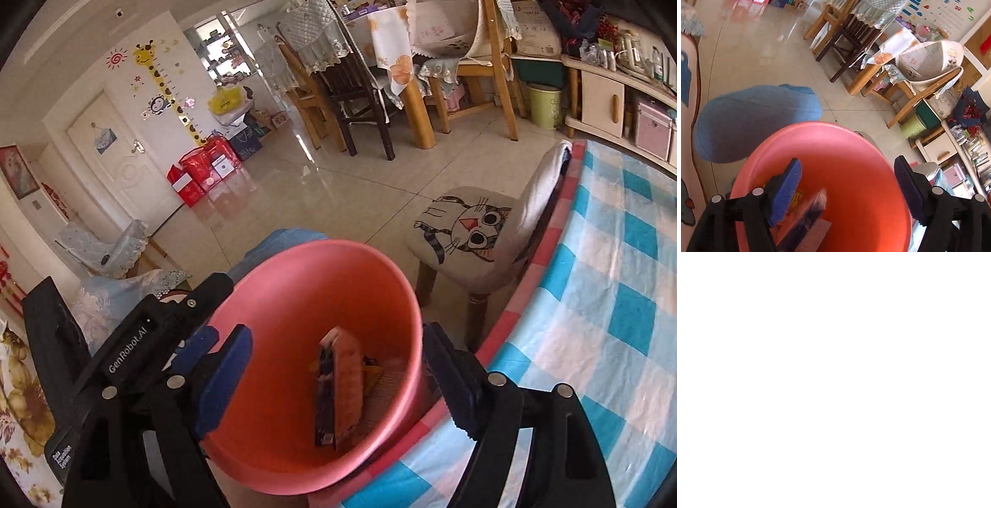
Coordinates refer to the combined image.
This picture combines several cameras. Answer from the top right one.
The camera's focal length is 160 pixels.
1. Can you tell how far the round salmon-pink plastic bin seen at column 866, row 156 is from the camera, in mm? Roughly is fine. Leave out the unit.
229
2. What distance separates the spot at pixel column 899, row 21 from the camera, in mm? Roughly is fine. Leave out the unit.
983
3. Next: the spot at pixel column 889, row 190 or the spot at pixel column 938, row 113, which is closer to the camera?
spot at pixel column 889, row 190
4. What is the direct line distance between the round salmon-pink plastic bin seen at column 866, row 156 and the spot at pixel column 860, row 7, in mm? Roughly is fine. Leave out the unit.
1230
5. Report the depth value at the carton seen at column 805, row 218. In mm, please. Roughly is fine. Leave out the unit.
195
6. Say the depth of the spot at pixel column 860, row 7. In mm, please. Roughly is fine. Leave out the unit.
968
